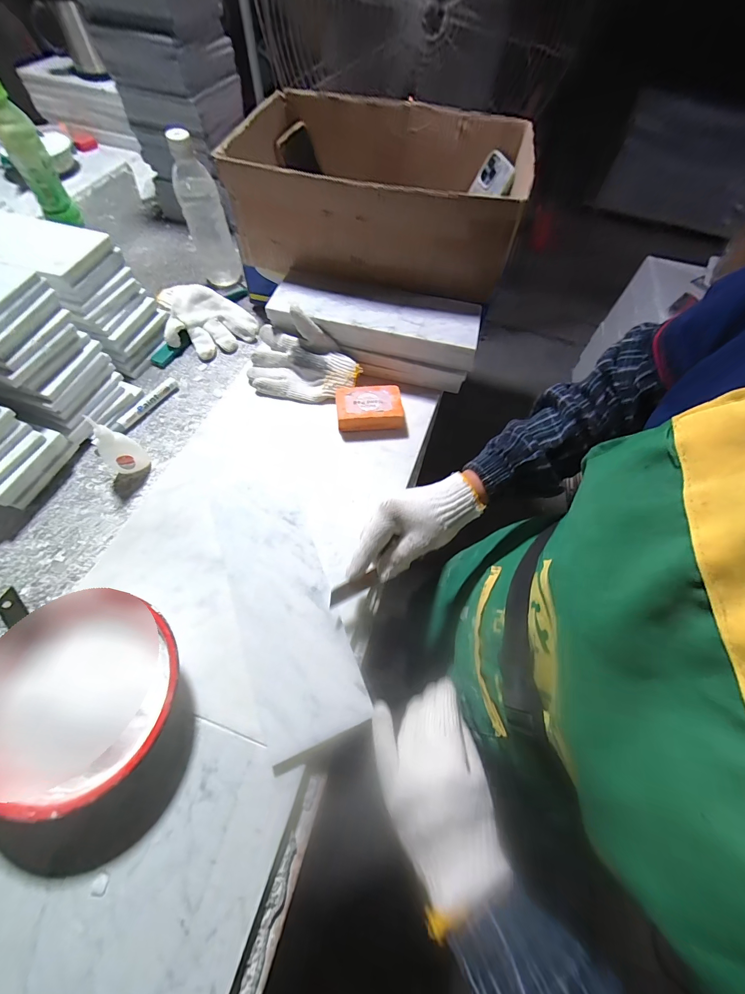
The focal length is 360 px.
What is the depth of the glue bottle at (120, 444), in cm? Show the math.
Endpoints: (85, 417), (150, 466)
True span ≈ 10.0 cm
Apparent span = √((150 − 85)² + (466 − 417)²) = 81 px
Distance from the camera = focal length × true span / apparent span = 360 × 10.0 / 81 = 44.4 cm
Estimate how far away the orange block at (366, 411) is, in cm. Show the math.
Endpoints: (336, 409), (403, 410)
True span ≈ 9.7 cm
Apparent span = √((403 − 336)² + (410 − 409)²) = 67 px
Distance from the camera = focal length × true span / apparent span = 360 × 9.7 / 67 = 52.1 cm
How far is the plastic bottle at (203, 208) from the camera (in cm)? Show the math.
Endpoints: (175, 127), (228, 288)
True span ≈ 27.6 cm
Apparent span = √((228 − 175)² + (288 − 127)²) = 169 px
Distance from the camera = focal length × true span / apparent span = 360 × 27.6 / 169 = 58.8 cm
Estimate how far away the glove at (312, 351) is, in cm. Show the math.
Endpoints: (260, 328), (334, 400)
True span ≈ 15.0 cm
Apparent span = √((334 − 260)² + (400 − 328)²) = 103 px
Distance from the camera = focal length × true span / apparent span = 360 × 15.0 / 103 = 52.4 cm
